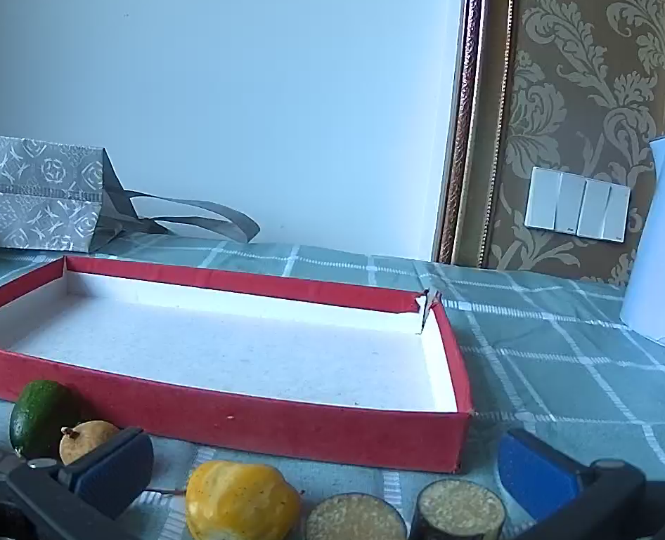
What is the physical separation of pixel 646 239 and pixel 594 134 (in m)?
0.269

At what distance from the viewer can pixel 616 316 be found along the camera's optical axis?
0.543m

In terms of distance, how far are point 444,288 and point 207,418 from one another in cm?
38.2

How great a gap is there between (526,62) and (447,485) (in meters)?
0.674

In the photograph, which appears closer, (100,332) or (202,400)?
(202,400)

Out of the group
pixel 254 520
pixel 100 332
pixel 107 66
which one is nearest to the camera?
pixel 254 520

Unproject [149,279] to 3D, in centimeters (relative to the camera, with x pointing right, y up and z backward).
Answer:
(-15.3, -0.6, -42.1)

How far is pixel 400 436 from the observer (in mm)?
233

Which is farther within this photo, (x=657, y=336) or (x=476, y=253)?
(x=476, y=253)

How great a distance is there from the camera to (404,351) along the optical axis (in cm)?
37.8

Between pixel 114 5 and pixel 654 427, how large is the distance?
3.014 feet

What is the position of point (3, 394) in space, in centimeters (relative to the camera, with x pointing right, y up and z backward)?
(-18.4, -6.7, -24.4)

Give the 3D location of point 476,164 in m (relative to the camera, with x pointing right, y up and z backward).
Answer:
(0.202, 0.150, -0.713)

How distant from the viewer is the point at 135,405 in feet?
0.776

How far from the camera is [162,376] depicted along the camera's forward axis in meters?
0.304

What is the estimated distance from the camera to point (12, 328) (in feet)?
1.082

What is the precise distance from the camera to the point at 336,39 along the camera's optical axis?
2.490 ft

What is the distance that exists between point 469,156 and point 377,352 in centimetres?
43.1

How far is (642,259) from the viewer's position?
0.511 meters

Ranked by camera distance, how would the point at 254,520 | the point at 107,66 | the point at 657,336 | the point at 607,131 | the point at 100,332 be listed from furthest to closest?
1. the point at 107,66
2. the point at 607,131
3. the point at 657,336
4. the point at 100,332
5. the point at 254,520

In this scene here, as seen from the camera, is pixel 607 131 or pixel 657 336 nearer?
pixel 657 336

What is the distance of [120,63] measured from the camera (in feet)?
2.521

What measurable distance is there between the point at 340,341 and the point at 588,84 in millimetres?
592
